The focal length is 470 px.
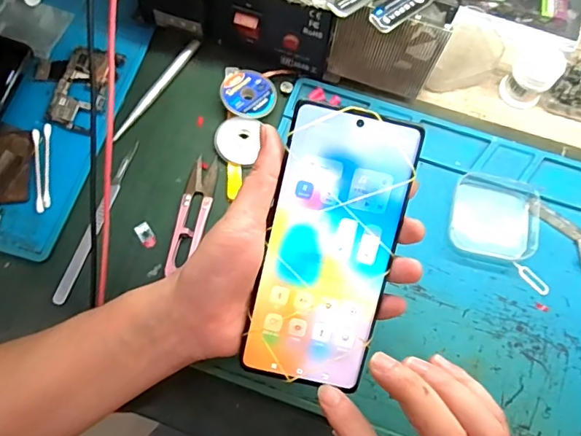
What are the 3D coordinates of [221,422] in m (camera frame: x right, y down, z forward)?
(-0.047, 0.139, 0.322)

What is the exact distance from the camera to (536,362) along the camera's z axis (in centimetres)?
33.3

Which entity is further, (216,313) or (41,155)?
(41,155)

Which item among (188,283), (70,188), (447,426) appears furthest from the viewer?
(70,188)

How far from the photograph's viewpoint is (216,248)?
260 mm

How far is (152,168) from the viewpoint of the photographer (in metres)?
0.379

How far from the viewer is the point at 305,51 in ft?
1.225

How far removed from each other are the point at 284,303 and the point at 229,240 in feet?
0.171

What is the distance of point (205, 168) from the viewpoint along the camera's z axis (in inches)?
14.90

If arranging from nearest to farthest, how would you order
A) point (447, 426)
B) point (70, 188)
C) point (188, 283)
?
1. point (447, 426)
2. point (188, 283)
3. point (70, 188)

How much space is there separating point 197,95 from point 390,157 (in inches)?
7.88

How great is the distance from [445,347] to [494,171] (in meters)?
0.146

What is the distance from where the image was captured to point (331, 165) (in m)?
0.267

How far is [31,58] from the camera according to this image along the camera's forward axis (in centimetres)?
39.5

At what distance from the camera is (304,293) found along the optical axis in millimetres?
278

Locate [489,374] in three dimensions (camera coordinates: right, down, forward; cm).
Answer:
(13.9, 10.9, 32.9)

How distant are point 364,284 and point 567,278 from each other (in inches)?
7.13

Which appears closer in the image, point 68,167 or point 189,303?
point 189,303

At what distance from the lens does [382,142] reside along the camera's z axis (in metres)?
0.265

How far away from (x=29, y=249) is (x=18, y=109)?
0.121 meters

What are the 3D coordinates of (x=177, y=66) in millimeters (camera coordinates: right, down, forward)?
(-97, -130, 405)

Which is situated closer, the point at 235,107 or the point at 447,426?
the point at 447,426

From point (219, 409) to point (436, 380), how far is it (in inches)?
6.08
